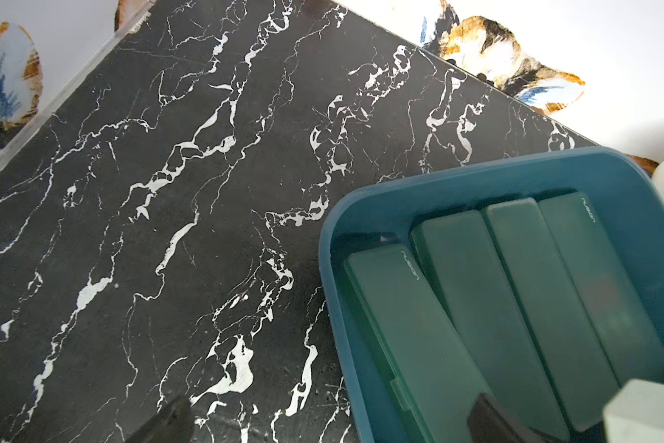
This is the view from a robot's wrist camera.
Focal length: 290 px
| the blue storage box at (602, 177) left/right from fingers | Right 0.264 metres |
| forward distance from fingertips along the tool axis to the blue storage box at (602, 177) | 0.216 metres |
